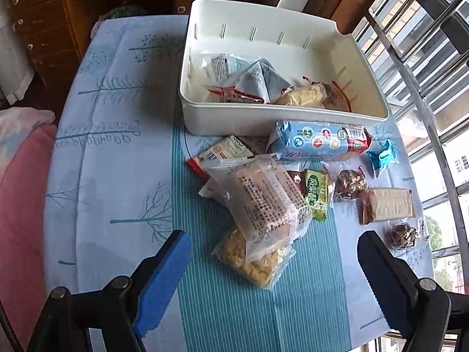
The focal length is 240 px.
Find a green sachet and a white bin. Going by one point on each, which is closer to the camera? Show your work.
Green sachet: at (316, 194), depth ≈ 34.3 cm
White bin: at (210, 123), depth ≈ 30.7 cm
Compare the depths: 30.7 < 34.3
Closer: white bin
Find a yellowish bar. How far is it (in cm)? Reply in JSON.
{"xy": [305, 96], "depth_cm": 33.3}
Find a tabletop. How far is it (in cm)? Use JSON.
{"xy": [124, 155], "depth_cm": 29.6}
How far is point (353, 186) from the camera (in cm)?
35.2
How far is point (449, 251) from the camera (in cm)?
39.4
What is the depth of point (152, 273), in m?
0.076
